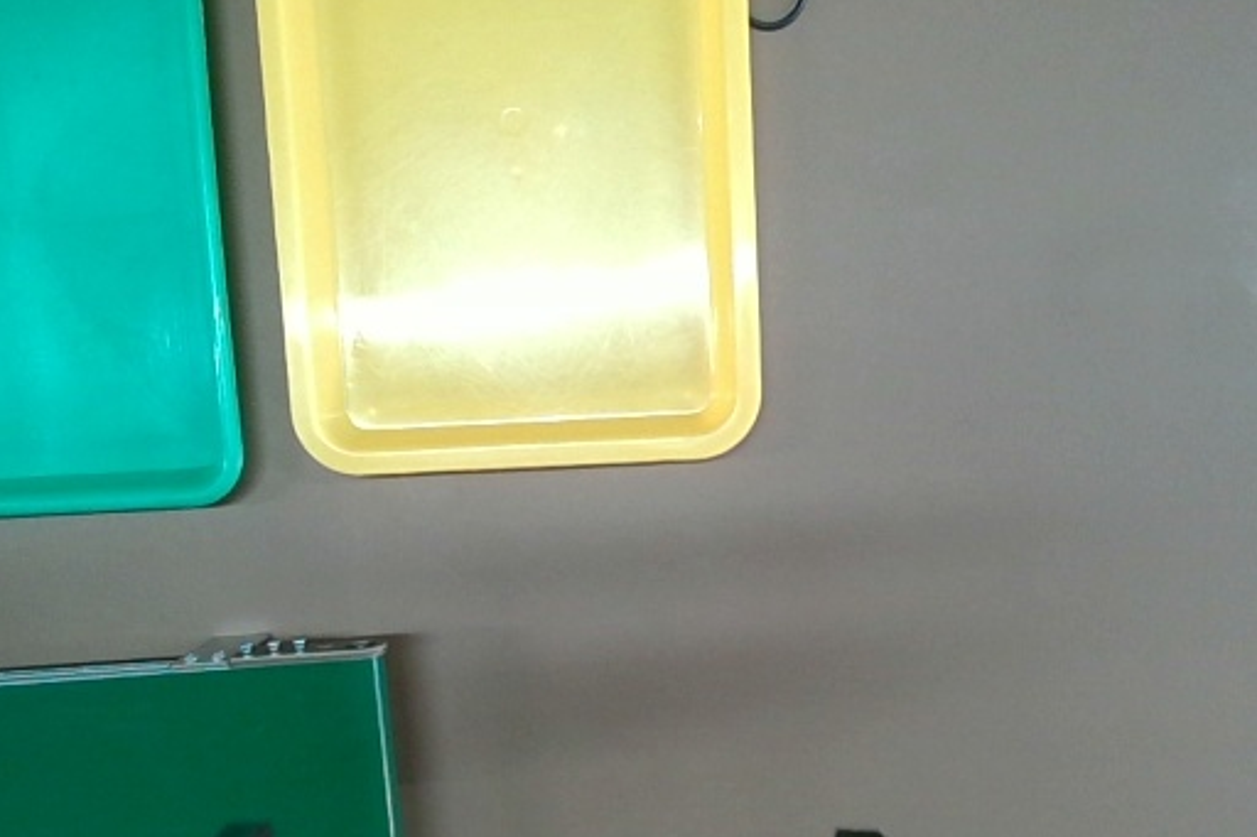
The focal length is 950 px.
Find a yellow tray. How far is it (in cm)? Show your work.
Location: (509, 185)
Opposite edges: (274, 196), (755, 181)
Size in pixels = sqrt((755 - 274)^2 + (196 - 181)^2) = 481 px
Actual size ≈ 26.5 cm
Distance from the camera = focal length * actual size / size in pixels = 950 * 26.5 / 481 = 52.3 cm
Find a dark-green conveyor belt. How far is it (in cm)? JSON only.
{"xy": [104, 798], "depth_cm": 51.3}
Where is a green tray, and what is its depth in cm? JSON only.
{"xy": [30, 209], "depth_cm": 54.4}
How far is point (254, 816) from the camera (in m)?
0.517
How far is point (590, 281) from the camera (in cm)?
55.2
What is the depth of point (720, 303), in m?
0.546
